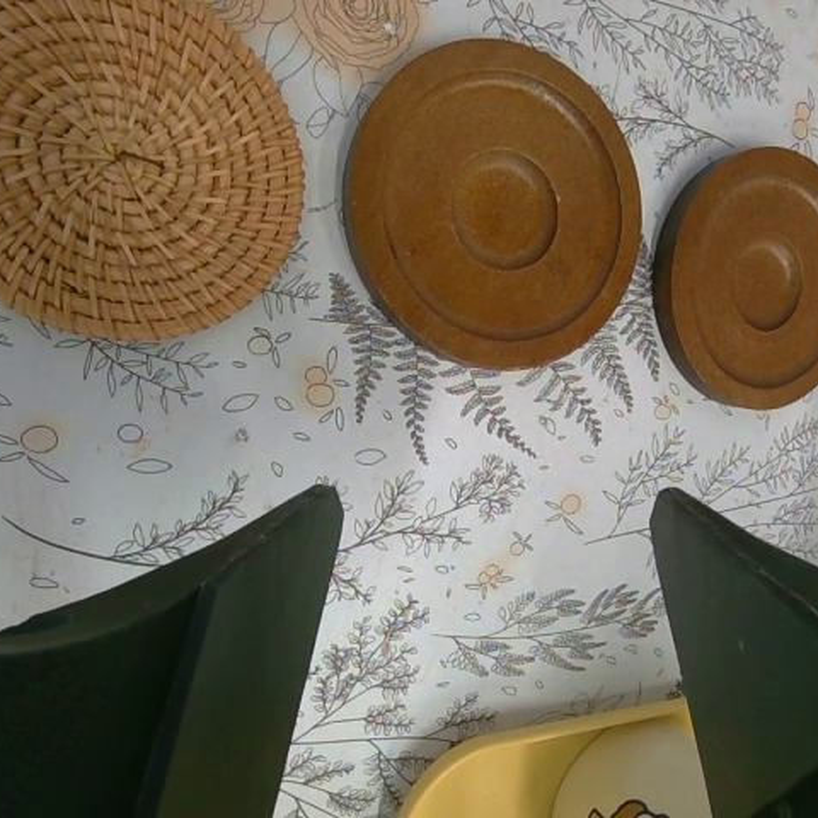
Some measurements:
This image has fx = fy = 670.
How far are the pincers' tips from the woven coaster near x=123, y=162? No need to be exact. Use a full sentence.
The woven coaster near x=123, y=162 sits 14 cm from the gripper's fingertips.
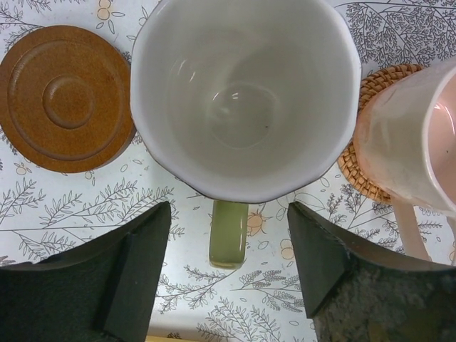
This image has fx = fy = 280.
How far are the pincers' tips from the pale pink handled cup near x=414, y=135? No need to be exact. Use a full sentence.
The pale pink handled cup near x=414, y=135 sits 10 cm from the gripper's fingertips.
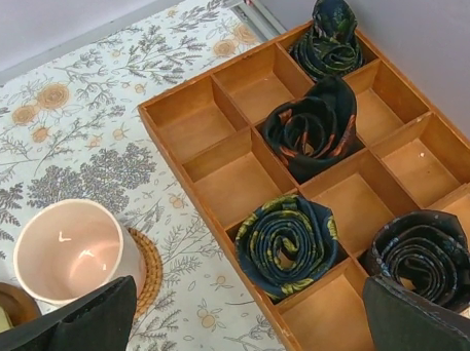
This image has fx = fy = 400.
How far are the pincers' tips from the coasters near x=151, y=271? No need to be exact. Use a full sentence.
The coasters near x=151, y=271 sits 27 cm from the gripper's fingertips.
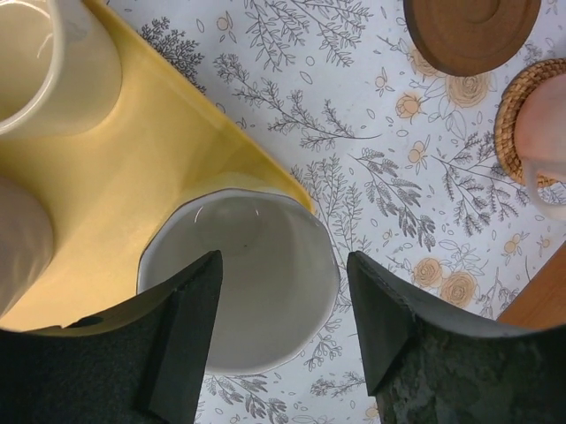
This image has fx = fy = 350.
How far are the pincers' tips from the white cup near x=243, y=283? No need to be exact. Use a full sentence.
The white cup near x=243, y=283 sits 7 cm from the gripper's fingertips.
